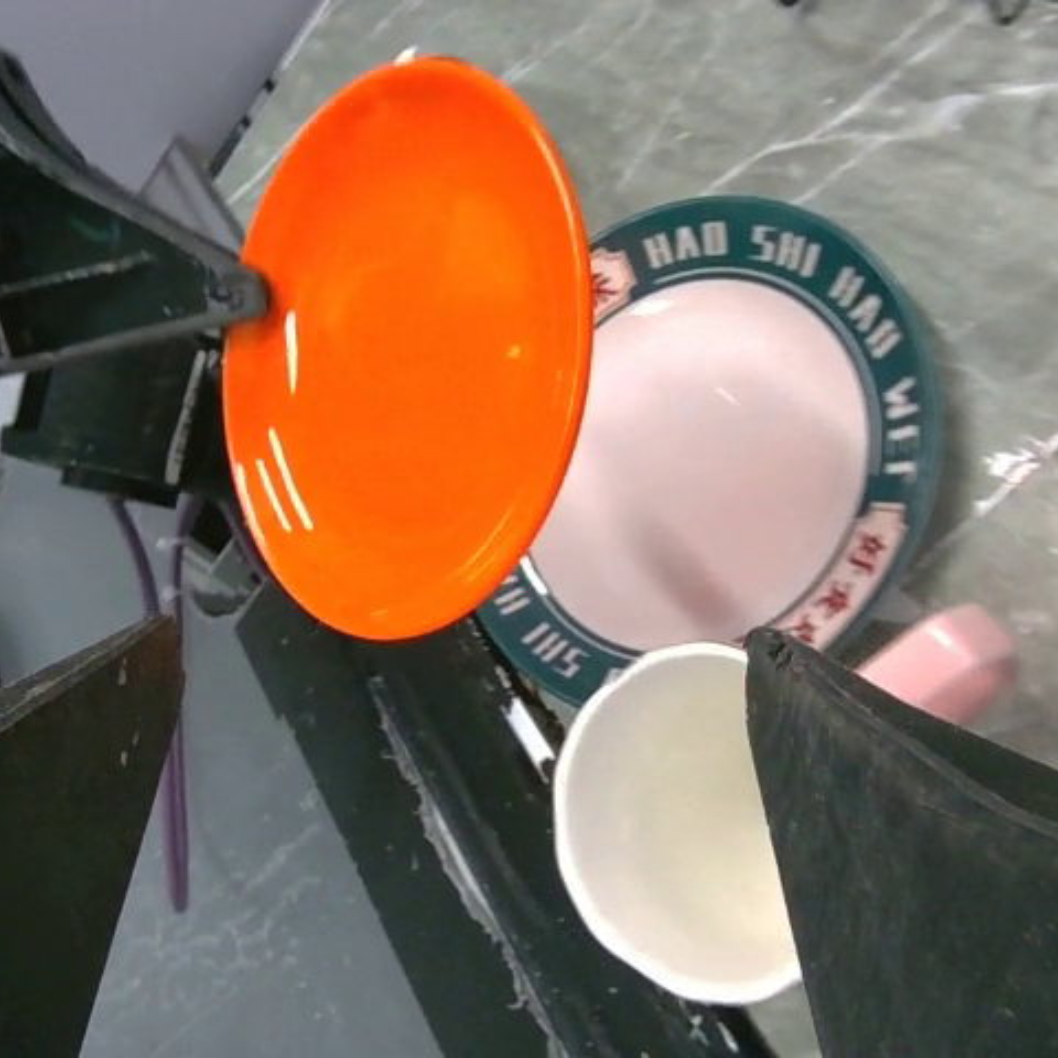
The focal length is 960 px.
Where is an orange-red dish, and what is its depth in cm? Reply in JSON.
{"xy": [408, 364], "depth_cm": 26.3}
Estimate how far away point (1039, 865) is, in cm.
6.7
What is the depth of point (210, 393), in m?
0.448
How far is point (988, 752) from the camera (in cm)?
9.4
